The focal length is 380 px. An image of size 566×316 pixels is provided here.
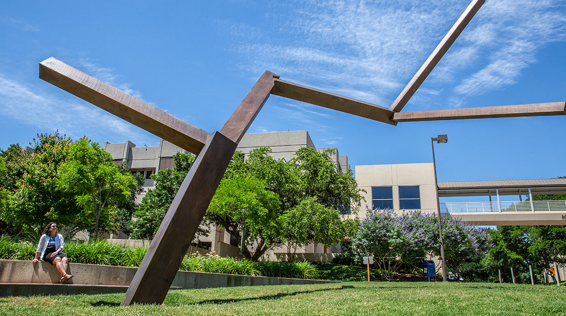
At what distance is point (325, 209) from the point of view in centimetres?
2451

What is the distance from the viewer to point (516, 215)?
31122mm

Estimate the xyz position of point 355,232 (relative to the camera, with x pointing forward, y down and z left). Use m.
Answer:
(25.92, 5.10, -4.95)

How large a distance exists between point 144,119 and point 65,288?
4.20m

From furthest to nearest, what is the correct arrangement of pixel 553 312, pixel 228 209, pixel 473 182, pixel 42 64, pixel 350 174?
pixel 473 182 > pixel 350 174 > pixel 228 209 > pixel 42 64 > pixel 553 312

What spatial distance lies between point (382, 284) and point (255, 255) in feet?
46.8

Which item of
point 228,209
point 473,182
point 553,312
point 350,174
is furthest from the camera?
point 473,182

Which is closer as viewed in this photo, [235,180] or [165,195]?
[235,180]

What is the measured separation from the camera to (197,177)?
6.06 metres

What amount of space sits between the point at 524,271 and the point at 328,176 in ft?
149

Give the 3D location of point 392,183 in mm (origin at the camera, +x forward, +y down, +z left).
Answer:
(39842, 2716, -11447)

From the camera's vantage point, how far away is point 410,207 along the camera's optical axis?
38.7 metres

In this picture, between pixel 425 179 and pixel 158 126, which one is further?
pixel 425 179

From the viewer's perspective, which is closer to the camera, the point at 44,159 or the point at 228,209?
the point at 228,209

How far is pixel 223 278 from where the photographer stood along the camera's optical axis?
12708mm

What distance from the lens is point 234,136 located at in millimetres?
6757

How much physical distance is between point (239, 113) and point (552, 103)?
20.4 ft

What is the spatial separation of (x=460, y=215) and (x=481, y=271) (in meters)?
19.2

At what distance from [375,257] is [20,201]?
23540 millimetres

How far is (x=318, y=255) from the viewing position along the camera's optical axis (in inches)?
1247

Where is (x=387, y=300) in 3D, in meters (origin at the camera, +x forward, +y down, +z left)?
(6.50, 2.43, -1.79)

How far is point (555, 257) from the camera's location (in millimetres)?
36197

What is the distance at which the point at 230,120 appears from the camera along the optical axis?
7.06m
